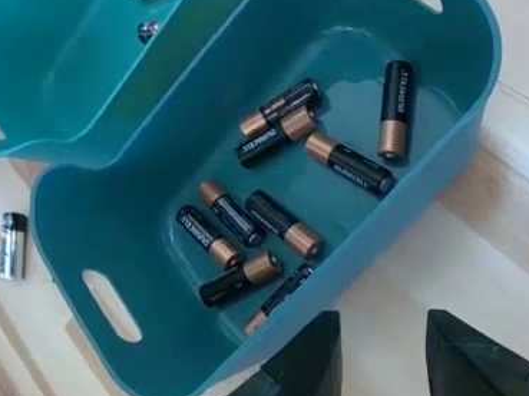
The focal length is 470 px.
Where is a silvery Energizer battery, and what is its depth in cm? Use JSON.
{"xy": [12, 247], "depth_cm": 33.4}
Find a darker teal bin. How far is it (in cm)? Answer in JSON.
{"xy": [324, 36], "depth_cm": 26.2}
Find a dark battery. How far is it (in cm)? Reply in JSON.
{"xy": [270, 214], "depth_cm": 25.3}
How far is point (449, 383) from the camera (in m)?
0.09
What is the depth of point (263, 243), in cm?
26.2
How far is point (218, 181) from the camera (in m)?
0.28
